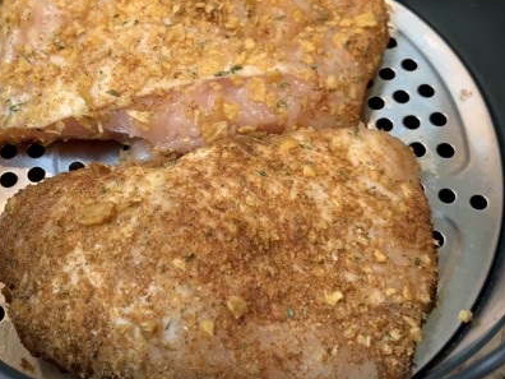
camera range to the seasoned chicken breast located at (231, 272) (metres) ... 0.336
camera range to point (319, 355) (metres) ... 0.333
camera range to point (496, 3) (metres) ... 0.412
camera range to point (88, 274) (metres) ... 0.336
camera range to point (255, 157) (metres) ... 0.362
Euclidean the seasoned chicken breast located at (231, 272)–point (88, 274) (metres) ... 0.047
